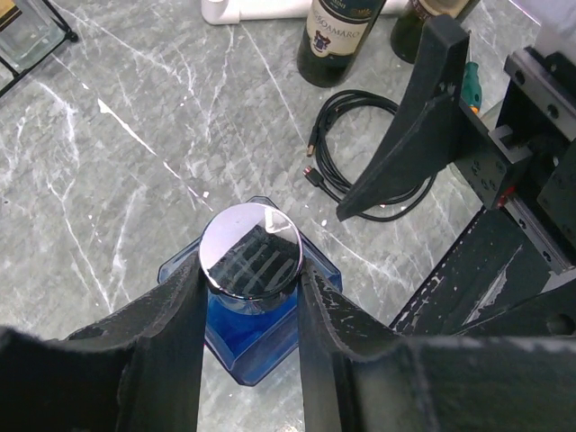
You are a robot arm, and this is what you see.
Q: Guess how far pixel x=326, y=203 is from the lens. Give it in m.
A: Somewhere near 0.472 m.
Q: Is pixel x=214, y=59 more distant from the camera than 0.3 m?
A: yes
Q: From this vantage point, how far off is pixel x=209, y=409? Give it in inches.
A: It's roughly 15.0 in from the lens.
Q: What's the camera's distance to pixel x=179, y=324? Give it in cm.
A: Around 8.7 cm.
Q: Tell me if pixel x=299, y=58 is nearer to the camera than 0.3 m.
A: no
